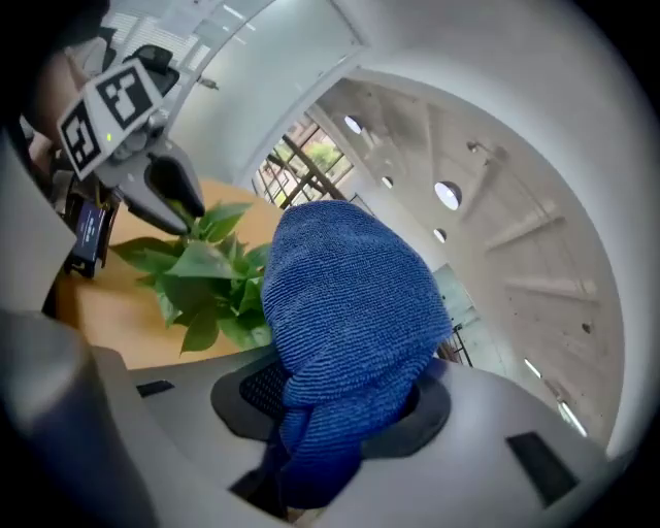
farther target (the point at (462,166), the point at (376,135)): the point at (376,135)
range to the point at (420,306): 6 cm
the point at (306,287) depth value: 7 cm
